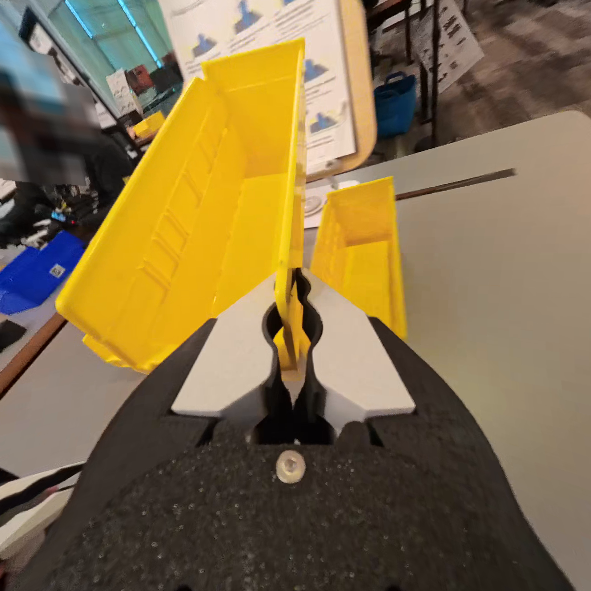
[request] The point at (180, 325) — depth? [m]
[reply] 0.177
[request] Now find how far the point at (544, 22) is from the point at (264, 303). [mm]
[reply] 4048
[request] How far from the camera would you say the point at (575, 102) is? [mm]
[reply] 1435
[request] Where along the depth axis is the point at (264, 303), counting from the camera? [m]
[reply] 0.103
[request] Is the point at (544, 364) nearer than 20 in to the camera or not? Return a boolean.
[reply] True
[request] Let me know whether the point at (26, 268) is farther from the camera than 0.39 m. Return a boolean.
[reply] True
